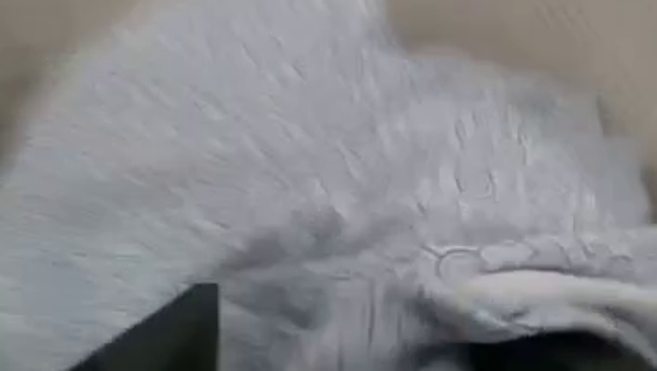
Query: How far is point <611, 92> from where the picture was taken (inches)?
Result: 7.2 inches
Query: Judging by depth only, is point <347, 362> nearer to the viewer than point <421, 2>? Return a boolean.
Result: true
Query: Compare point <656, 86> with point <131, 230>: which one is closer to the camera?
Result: point <131, 230>
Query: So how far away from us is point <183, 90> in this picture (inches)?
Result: 6.1 inches
